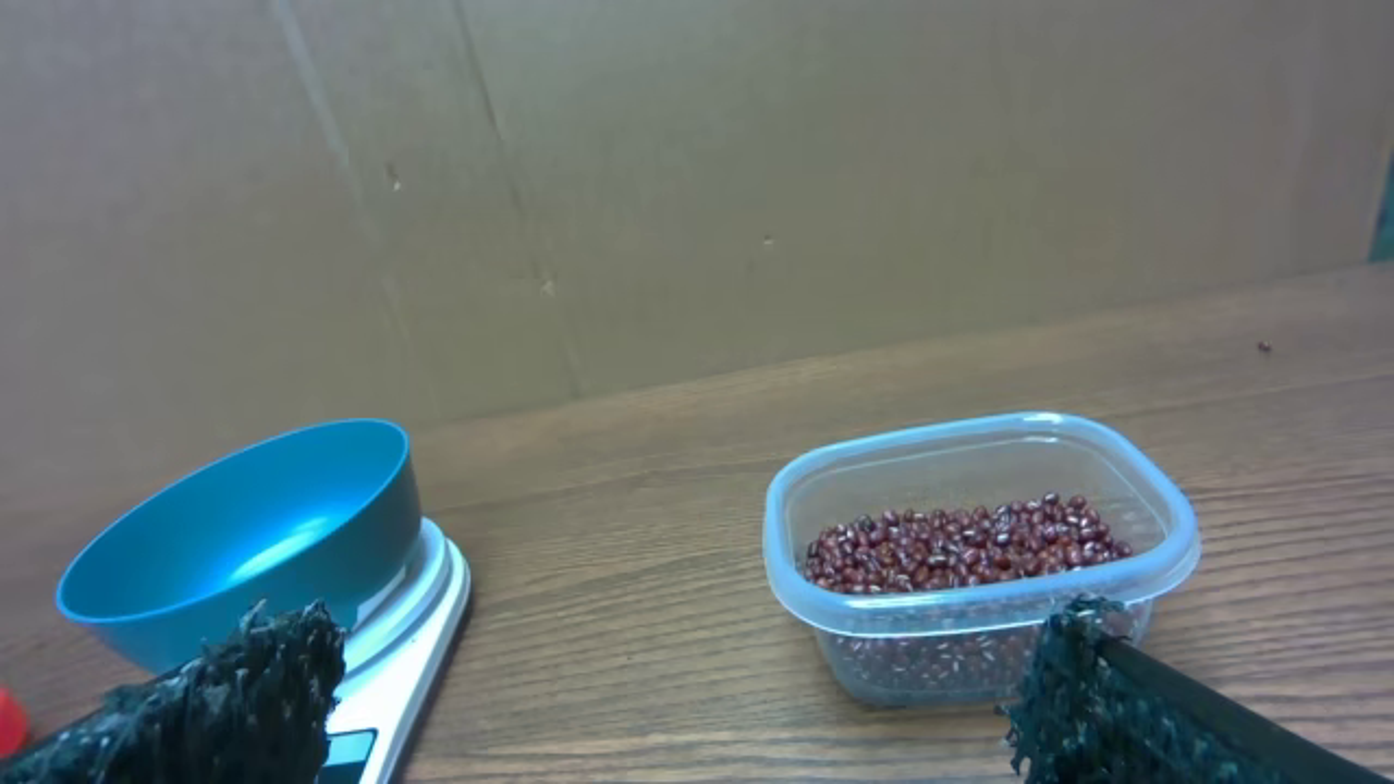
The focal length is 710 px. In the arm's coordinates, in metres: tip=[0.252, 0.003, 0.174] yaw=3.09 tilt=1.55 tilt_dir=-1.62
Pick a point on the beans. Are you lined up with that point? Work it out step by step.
Beans: at (972, 543)
Spot straight below the gripper: below the picture
Error right in the picture ≈ 0.096 m
Error up in the picture ≈ 0.186 m
Picture right, in the arm's axes = (cos(yaw), sin(yaw)) = (cos(3.09), sin(3.09)) = (-0.999, 0.052)
Picture up, in the arm's axes = (-sin(yaw), cos(yaw)) = (-0.052, -0.999)
Move = error right × picture right + error up × picture up = 0.096 × (-0.999, 0.052) + 0.186 × (-0.052, -0.999) = (-0.106, -0.181) m
Target = tip + move = (0.252, 0.003) + (-0.106, -0.181) = (0.146, -0.178) m
Length of the move = √((-0.106)² + (-0.181)²) = 0.210 m
Lined up (within 0.02 m)? 0.210 ≥ 0.02, so no
